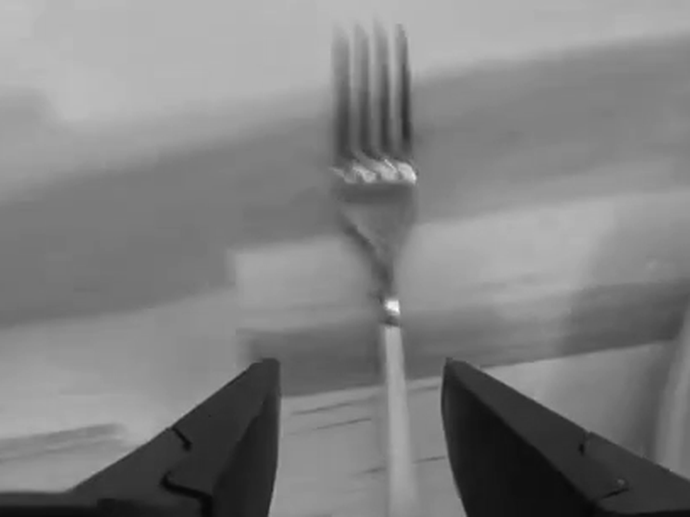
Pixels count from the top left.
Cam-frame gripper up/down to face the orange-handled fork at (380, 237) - Up
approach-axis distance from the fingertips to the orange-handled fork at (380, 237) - 6.3 cm
